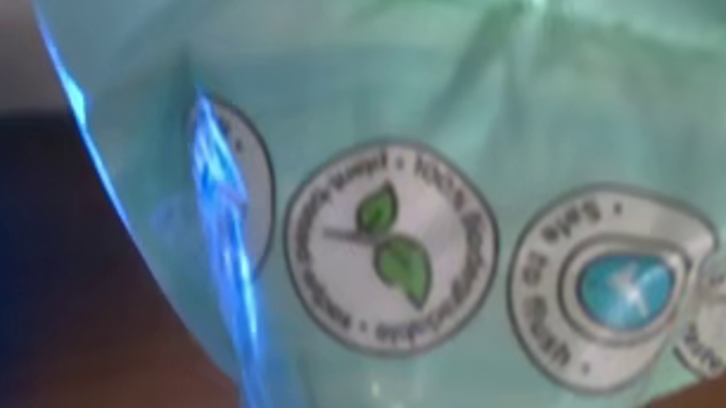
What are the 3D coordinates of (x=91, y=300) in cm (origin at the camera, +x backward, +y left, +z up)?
(-24.4, 8.4, -3.0)

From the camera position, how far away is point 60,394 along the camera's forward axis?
23.3 cm

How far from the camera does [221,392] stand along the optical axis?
234 mm

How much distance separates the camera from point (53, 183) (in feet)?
0.85

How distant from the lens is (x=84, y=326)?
24.1 centimetres

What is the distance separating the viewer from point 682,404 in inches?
9.13

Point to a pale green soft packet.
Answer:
(470, 252)

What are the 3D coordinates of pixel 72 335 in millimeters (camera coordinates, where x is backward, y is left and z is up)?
(-240, 88, -40)

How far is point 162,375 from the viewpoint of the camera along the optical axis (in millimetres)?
235

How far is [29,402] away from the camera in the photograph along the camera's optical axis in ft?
0.76

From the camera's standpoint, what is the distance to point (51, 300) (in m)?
0.24
